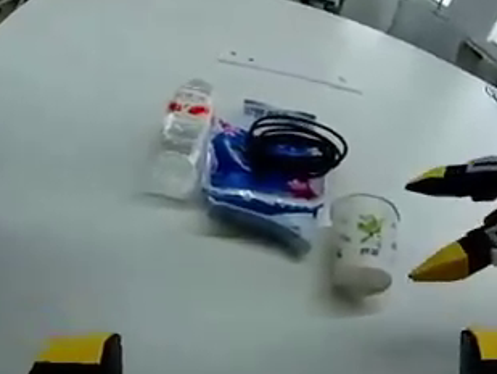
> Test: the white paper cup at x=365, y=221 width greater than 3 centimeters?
yes
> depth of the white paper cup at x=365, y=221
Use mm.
307 millimeters
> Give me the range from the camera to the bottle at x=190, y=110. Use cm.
32.7 centimeters
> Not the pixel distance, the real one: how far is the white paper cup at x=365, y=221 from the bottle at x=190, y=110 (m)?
0.203 meters
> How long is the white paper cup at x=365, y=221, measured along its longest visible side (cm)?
9.6 centimeters
